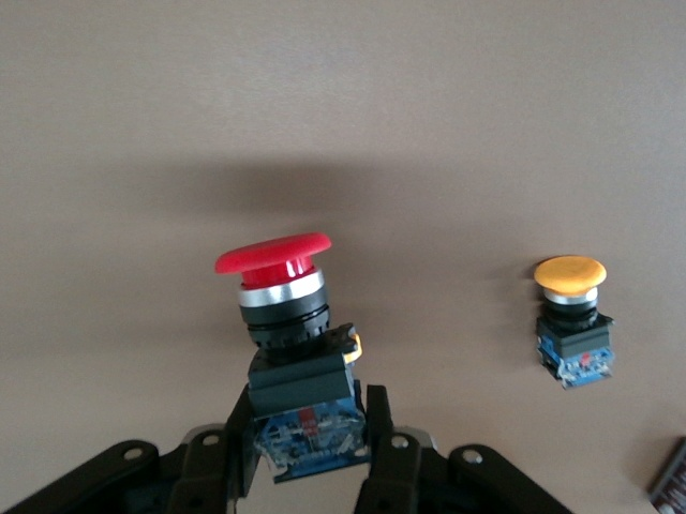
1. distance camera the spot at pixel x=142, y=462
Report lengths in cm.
10.6 centimetres
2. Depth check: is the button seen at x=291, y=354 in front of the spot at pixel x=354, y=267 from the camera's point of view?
yes
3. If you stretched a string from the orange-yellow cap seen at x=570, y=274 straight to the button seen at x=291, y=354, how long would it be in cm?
19.3 centimetres
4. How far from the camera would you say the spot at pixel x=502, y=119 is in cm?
23.7 centimetres
